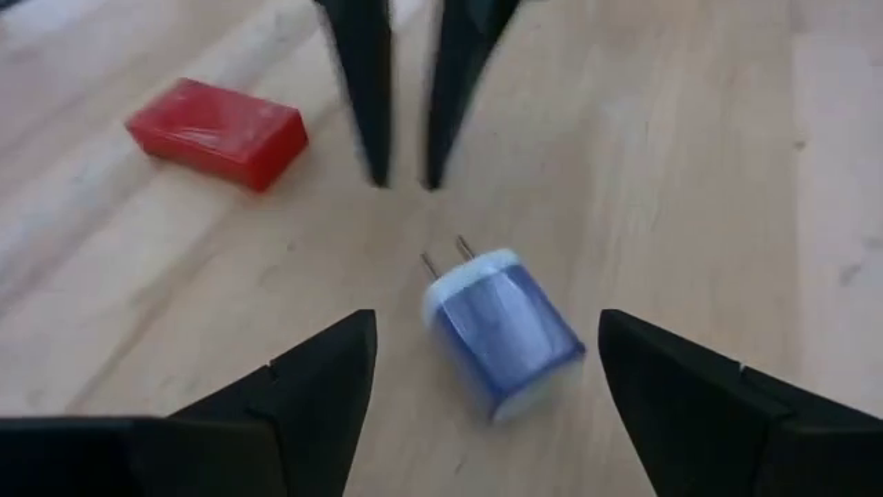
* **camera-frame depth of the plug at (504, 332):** 4.3 in.
